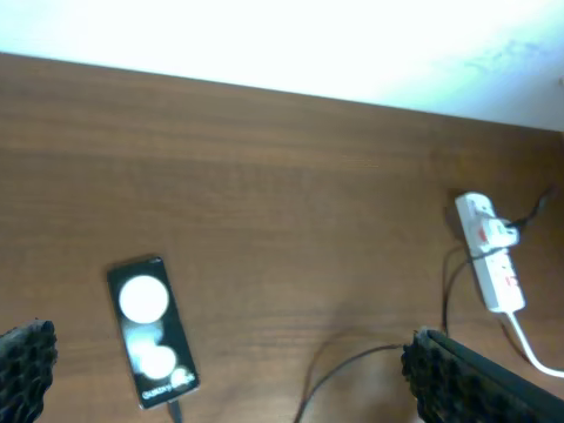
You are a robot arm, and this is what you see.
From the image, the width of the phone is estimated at 69 mm.
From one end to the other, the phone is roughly 167 mm.
